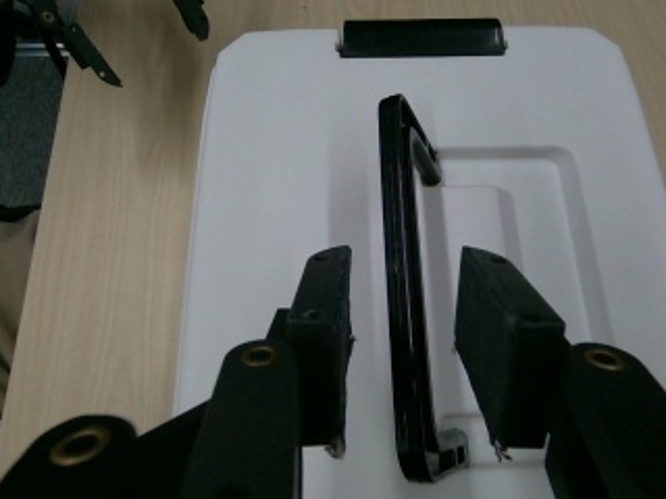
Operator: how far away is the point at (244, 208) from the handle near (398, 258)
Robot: Roughly 7.7 cm.
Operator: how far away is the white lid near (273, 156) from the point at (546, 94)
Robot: Roughly 11.9 cm.
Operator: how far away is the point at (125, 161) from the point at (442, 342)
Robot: Roughly 28.5 cm.
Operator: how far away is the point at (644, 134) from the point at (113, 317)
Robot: Roughly 31.4 cm.
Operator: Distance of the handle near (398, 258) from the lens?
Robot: Close to 12.1 cm.
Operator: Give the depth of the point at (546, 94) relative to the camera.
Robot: 18.8 cm from the camera.
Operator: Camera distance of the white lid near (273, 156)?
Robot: Roughly 18.2 cm.
